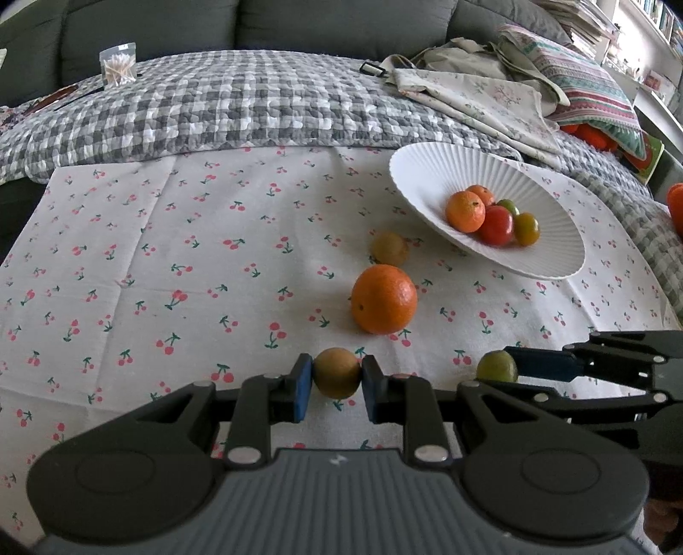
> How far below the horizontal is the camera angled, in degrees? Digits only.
49
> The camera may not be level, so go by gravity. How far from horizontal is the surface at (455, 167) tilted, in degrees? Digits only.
27
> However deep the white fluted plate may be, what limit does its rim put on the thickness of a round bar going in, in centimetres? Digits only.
20.4
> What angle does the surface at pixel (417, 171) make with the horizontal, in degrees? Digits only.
27
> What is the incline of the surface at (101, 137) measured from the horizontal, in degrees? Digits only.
46
